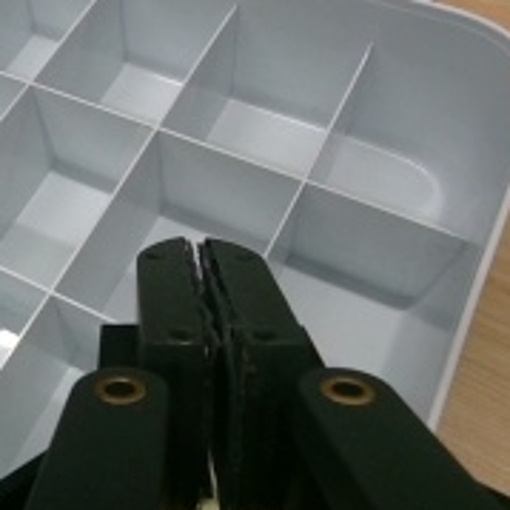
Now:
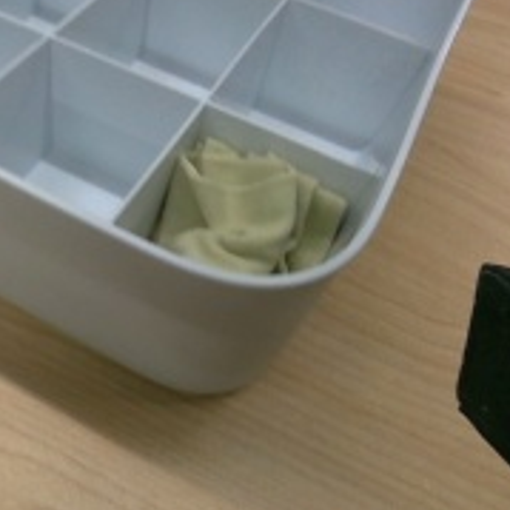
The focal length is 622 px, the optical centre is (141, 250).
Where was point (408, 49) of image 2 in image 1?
[446, 238]
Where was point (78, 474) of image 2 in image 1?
out of view
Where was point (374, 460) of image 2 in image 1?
out of view
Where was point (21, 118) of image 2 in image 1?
[41, 363]
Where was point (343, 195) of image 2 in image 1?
hidden
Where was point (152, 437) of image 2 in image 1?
out of view
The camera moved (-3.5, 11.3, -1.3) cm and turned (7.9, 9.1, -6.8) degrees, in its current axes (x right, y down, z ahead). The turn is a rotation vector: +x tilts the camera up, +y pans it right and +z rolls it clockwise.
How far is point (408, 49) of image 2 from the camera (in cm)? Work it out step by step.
Match in image 1: (446, 238)
Lens distortion: small
Corrected for the turn = (446, 238) rotated by (-7.9, -9.1, 6.8) degrees = (328, 351)
Shift in y = 351 - 49 = 302 px
Pixels from centre = 351 - 250 = 101 px
Depth = (focal length · move down - pixels from centre · move ahead) / shift = (622 · 11.3 - 101 · (-1.3)) / 302 = (7028.6 - (-131.3)) / 302 = 7159.9 / 302 = 23.7 cm
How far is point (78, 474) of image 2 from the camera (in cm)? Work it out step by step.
Match in image 1: out of view, so can't triangulate
Depth by eye ≈ 18.5 cm
